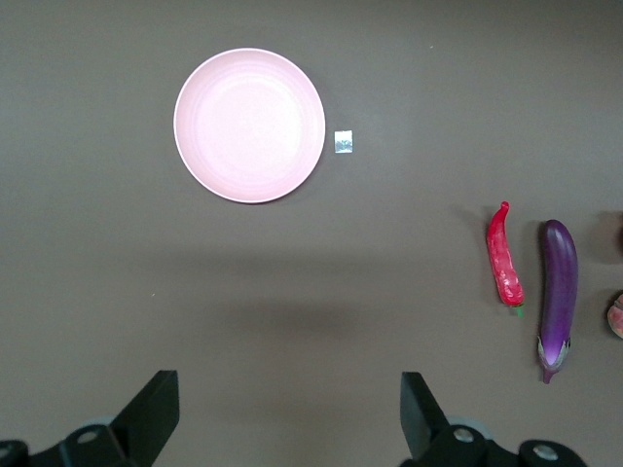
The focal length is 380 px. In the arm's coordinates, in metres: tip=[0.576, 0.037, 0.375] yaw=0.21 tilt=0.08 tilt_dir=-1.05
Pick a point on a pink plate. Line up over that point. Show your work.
Pink plate: pixel (249, 116)
Spot straight below the gripper: (300, 238)
Offset right in the picture ≈ -0.066 m
Offset up in the picture ≈ 0.170 m
Picture right, in the arm's axes = (cos(yaw), sin(yaw)) = (cos(0.21), sin(0.21)) = (0.978, 0.208)
Picture up, in the arm's axes = (-sin(yaw), cos(yaw)) = (-0.208, 0.978)
Move = offset right × picture right + offset up × picture up = -0.066 × (0.978, 0.208) + 0.170 × (-0.208, 0.978) = (-0.100, 0.153) m
Target = tip + move = (0.576, 0.037) + (-0.100, 0.153) = (0.476, 0.190) m
Length of the move = √((-0.100)² + 0.153²) = 0.183 m
Lined up before the move (within 0.02 m)? 0.183 ≥ 0.02, so no
